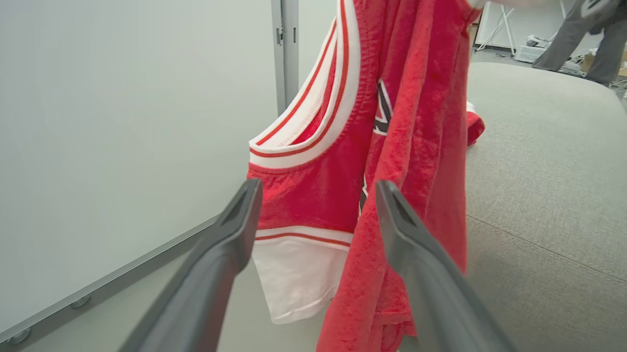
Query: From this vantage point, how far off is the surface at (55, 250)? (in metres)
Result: Maybe 0.483 m.
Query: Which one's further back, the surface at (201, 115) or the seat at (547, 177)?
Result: the surface at (201, 115)
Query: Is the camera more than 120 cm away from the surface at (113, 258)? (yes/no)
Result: No.
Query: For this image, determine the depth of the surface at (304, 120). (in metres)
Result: Roughly 0.203 m.
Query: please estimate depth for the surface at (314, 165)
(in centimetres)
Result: Depth: 20.6 cm.
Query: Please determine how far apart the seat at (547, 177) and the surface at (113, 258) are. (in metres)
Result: Close to 0.793 m.
